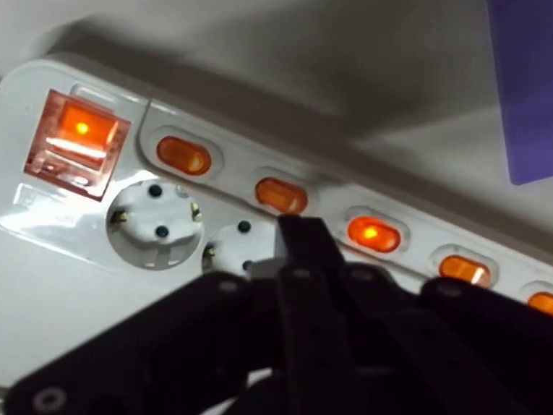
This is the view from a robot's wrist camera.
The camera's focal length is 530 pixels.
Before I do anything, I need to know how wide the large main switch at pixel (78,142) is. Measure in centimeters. ~3.2 cm
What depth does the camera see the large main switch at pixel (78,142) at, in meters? ~0.204 m
